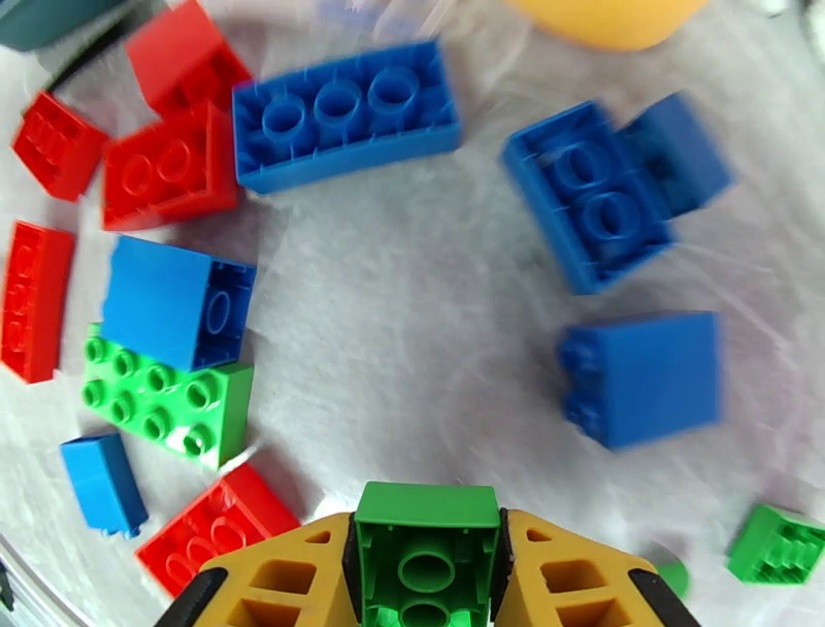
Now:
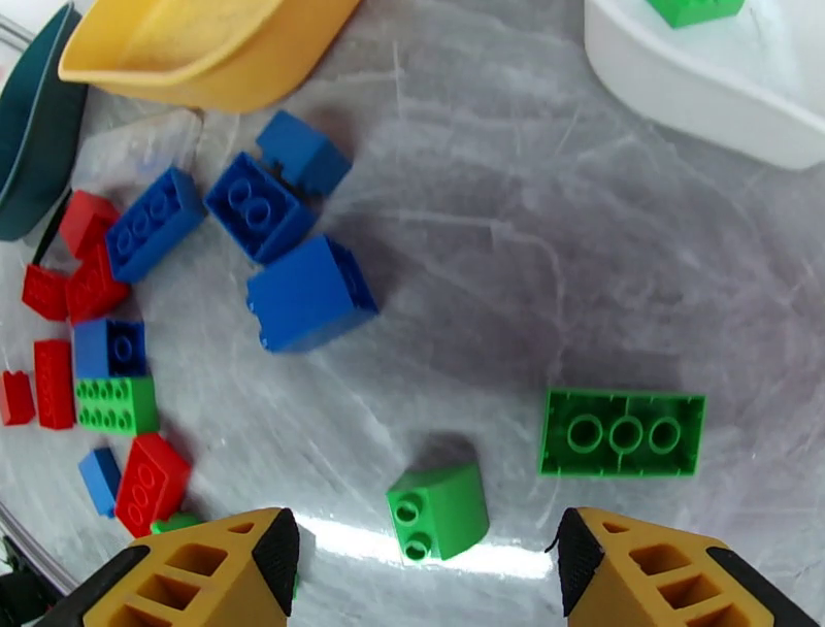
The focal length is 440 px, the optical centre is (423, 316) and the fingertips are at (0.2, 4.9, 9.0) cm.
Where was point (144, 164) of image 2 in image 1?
[350, 8]
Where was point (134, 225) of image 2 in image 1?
[318, 104]
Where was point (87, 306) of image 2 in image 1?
[150, 203]
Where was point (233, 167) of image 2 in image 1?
[570, 117]
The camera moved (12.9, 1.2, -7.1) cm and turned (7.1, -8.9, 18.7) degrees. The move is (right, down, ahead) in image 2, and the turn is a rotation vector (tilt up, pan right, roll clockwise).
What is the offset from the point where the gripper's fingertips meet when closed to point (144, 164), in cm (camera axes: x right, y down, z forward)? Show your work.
Same point in image 1: (350, 8)
Lens distortion: too large to triangulate
Estimated depth ≈ 20.3 cm
Right of the camera ≈ -16.4 cm
Down from the camera ≈ -8.9 cm
From the fingertips = (right, down, depth) - fingertips = (-16.4, -8.9, 20.3) - (0.2, 4.9, 9.0) = (-16.6, -13.8, 11.3) cm
Would the fingertips close on that exact spot? no
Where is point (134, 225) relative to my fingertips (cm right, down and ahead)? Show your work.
Same point in image 1: (318, 104)
Lens distortion: too large to triangulate
Estimated depth ≈ 19.2 cm
Right of the camera ≈ -15.7 cm
Down from the camera ≈ -4.9 cm
From the fingertips = (right, down, depth) - fingertips = (-15.7, -4.9, 19.2) - (0.2, 4.9, 9.0) = (-15.9, -9.8, 10.2) cm
Would the fingertips close on that exact spot? no
